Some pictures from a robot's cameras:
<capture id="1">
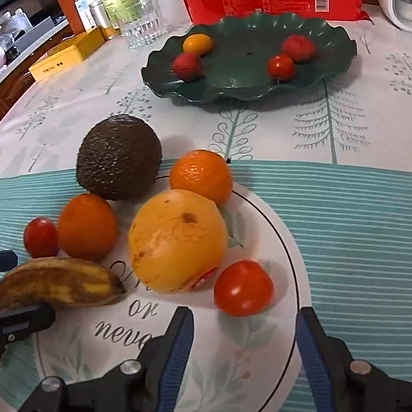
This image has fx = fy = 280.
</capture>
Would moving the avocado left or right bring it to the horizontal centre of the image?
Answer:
right
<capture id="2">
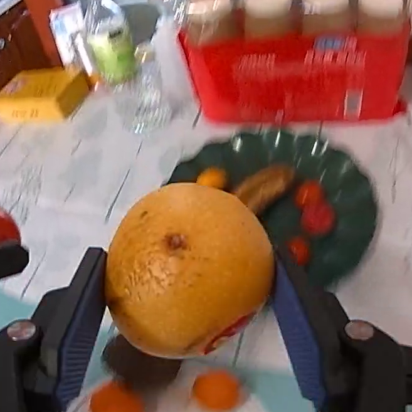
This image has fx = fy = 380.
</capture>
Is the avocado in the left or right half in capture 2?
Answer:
left
